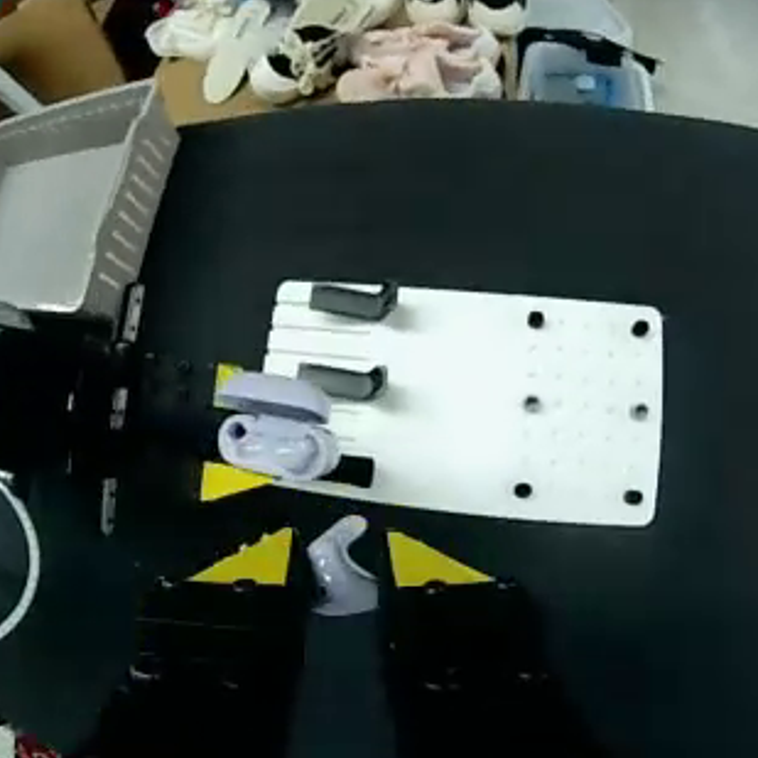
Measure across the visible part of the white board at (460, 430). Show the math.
True size ≈ 15.9 cm
Edge pixels: (454, 512), (471, 292)
Size in the image = √((471 - 454)² + (512 - 292)²) = 221 px
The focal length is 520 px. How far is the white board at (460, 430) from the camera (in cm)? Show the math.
Depth = focal length · true size / size in the image = 520 · 15.9 / 221 = 37.4 cm
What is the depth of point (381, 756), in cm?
29.9
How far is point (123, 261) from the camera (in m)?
0.439
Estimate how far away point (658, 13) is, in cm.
126.3
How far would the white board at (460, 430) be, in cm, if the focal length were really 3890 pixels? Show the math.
Depth = focal length · true size / size in the image = 3890 · 15.9 / 221 = 279.9 cm
